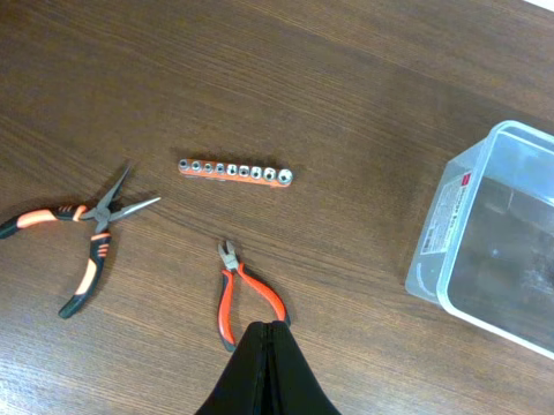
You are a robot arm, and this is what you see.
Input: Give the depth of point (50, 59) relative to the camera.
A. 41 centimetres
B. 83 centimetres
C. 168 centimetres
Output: A. 41 centimetres
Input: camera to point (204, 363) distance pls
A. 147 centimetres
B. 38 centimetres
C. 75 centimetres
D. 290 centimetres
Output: B. 38 centimetres
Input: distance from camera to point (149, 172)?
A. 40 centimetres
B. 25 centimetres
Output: A. 40 centimetres
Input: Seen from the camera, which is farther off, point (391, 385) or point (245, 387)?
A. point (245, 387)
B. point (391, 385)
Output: B. point (391, 385)
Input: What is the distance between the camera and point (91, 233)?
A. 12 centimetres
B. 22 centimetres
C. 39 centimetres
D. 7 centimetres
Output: C. 39 centimetres
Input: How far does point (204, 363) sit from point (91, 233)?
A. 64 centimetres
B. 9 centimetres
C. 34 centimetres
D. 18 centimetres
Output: D. 18 centimetres
